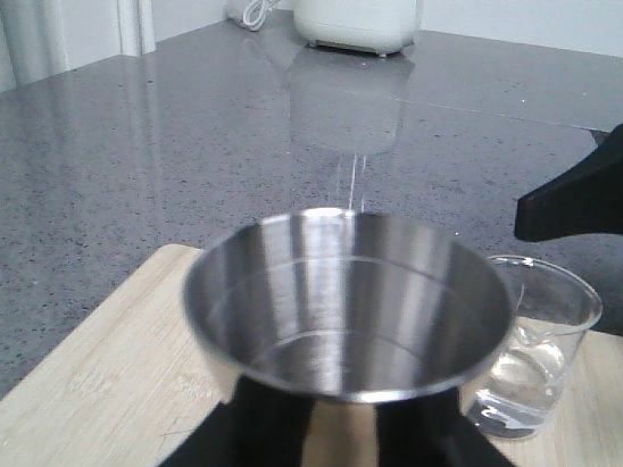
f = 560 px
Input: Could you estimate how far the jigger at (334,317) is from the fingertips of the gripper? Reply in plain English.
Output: Close to 0.9 inches.
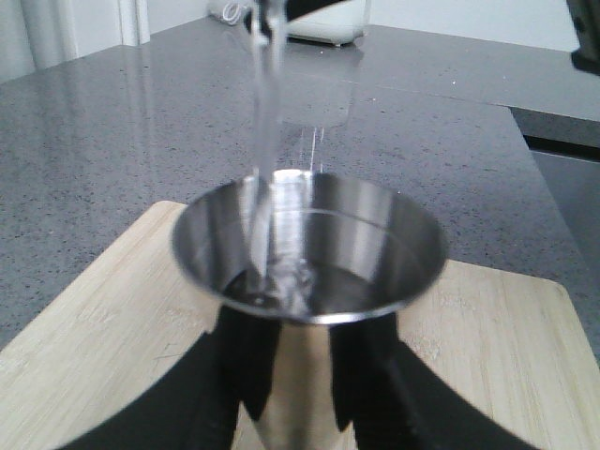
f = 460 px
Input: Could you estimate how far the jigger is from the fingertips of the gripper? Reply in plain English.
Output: Close to 1.2 inches.
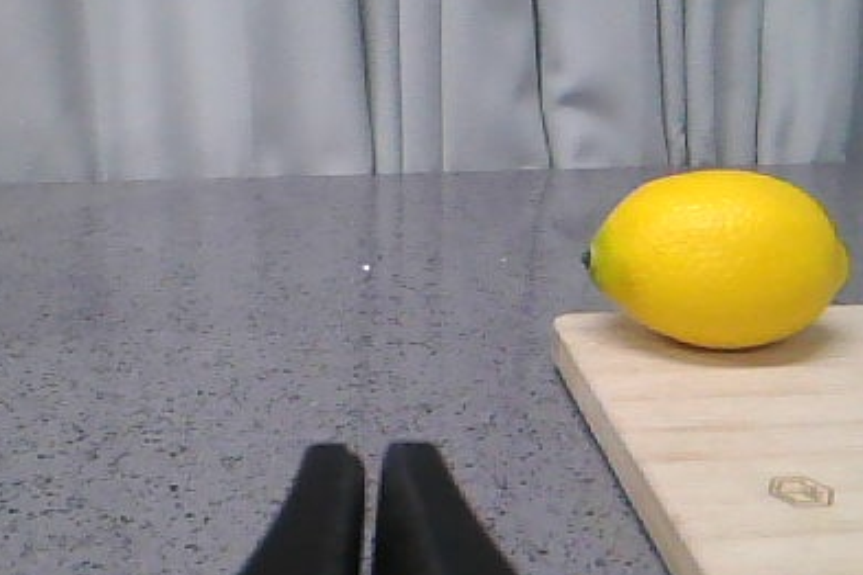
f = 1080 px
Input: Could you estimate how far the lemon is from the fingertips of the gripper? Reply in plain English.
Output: Close to 10.9 inches.
